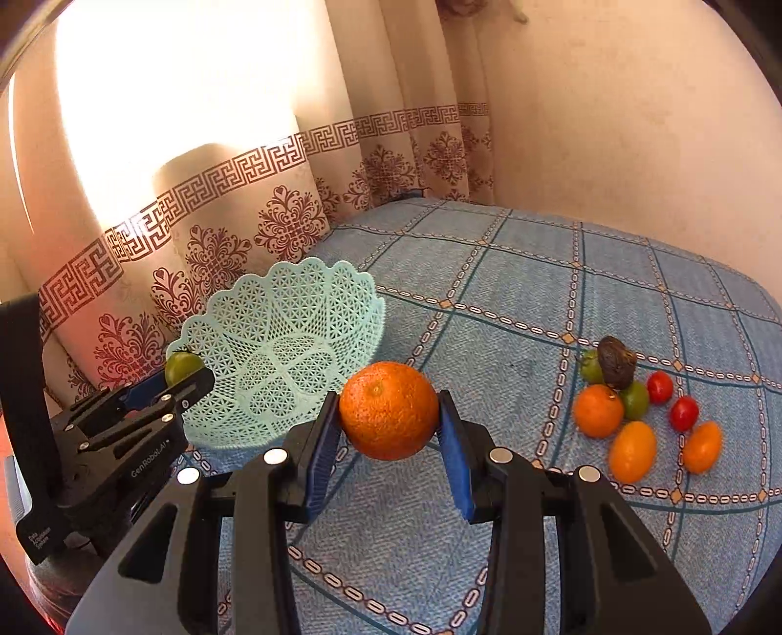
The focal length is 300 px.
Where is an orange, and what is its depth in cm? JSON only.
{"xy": [389, 409], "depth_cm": 10.1}
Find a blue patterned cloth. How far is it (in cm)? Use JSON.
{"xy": [495, 296], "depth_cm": 29.5}
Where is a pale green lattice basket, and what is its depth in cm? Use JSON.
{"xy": [283, 338], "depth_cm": 30.3}
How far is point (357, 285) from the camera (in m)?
0.277
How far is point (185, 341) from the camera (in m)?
0.257
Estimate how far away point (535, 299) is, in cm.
28.4
